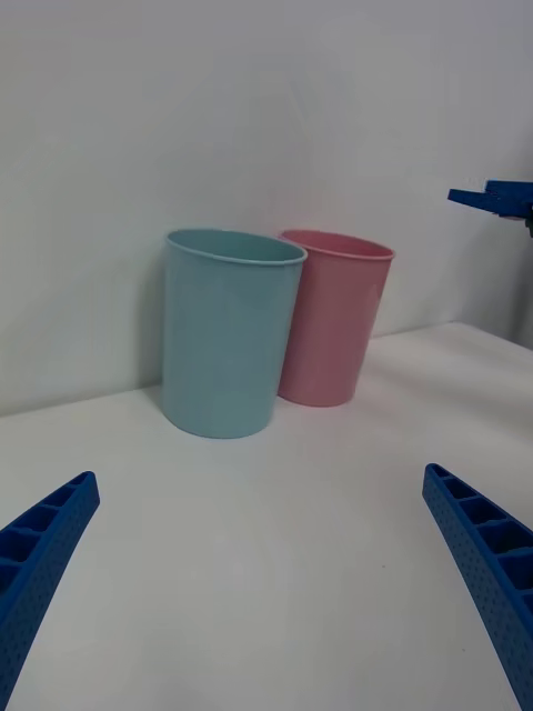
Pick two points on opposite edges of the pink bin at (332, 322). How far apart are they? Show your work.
Physical size ≈ 25.6 cm
Edge pixels: (310, 405), (338, 234)
Size in pixels = √((338 - 310)² + (405 - 234)²) = 173 px
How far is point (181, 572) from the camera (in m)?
0.336
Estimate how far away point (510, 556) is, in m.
0.102
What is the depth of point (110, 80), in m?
0.446
